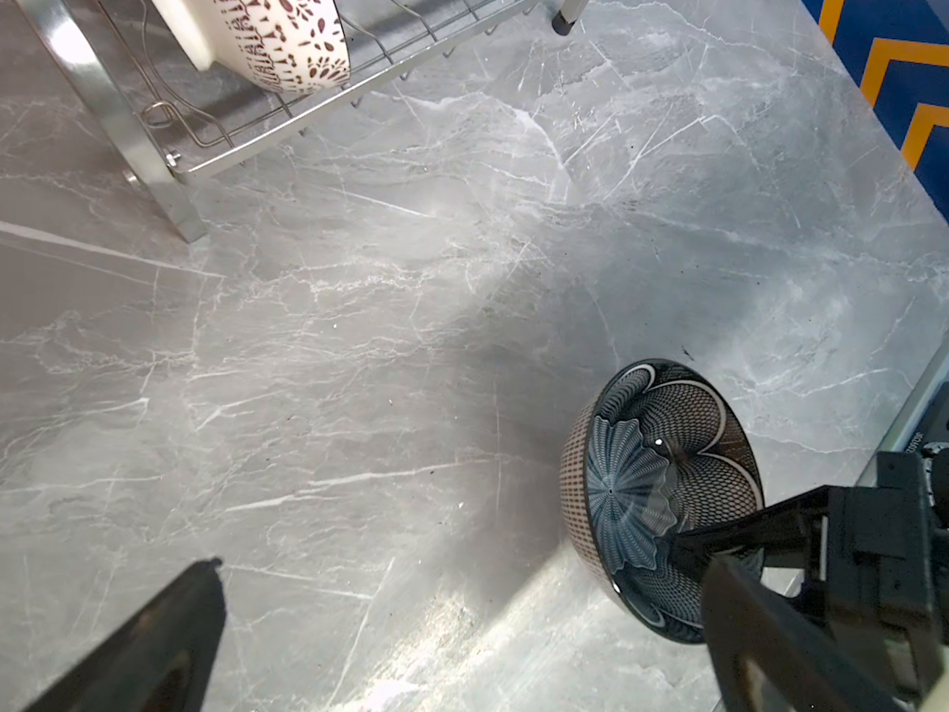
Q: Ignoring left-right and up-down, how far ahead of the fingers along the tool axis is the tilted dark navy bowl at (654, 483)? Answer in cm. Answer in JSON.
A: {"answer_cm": 14}
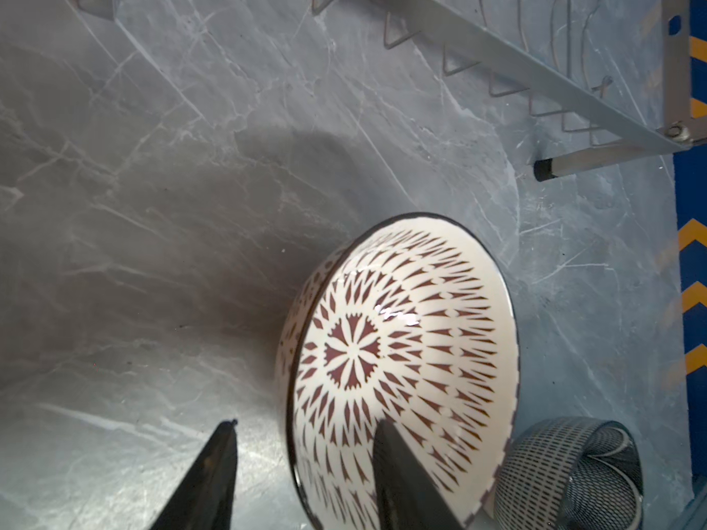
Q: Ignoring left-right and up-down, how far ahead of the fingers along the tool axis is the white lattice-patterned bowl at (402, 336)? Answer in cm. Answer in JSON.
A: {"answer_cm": 7}
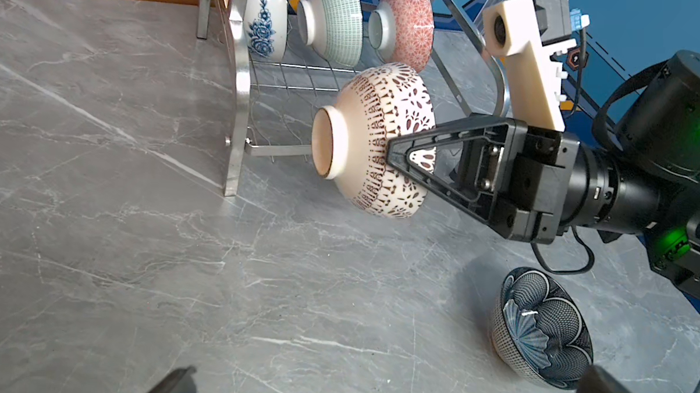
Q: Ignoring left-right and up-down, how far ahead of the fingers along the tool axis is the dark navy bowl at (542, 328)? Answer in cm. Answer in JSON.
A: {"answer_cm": 25}
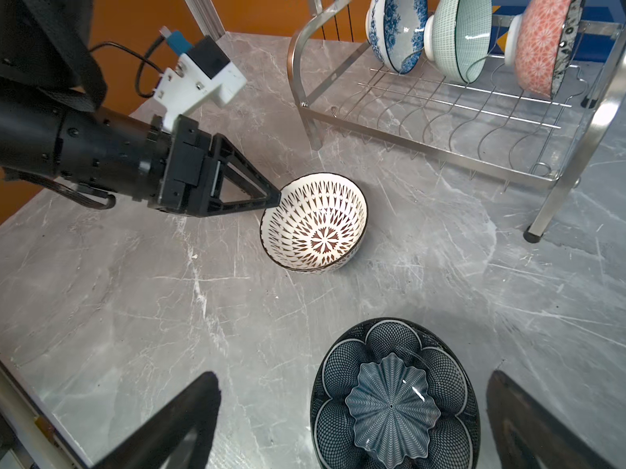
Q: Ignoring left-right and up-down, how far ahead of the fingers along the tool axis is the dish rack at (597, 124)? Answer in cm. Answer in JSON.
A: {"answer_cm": 14}
